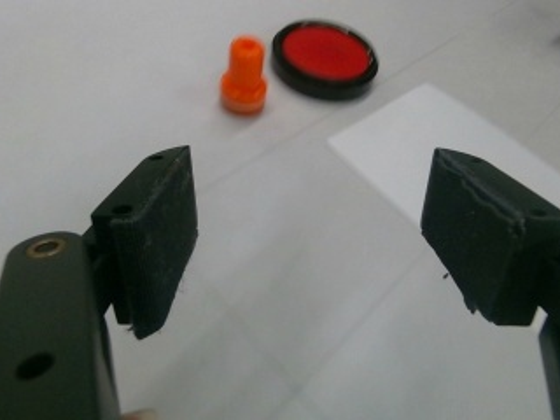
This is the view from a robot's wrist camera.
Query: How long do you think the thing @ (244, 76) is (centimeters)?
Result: around 4.0 cm
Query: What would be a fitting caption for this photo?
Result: A robot's gripper hovers over a pale surface, with a small orange object and a round red-and-black one nearby.
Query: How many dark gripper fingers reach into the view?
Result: Two dark gripper fingers are visible.
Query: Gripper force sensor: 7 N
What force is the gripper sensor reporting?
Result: The gripper force sensor is reporting 7 N.
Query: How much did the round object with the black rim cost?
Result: I can't tell its price from the photo.
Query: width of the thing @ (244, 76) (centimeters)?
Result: It measures about 2.2 cm.
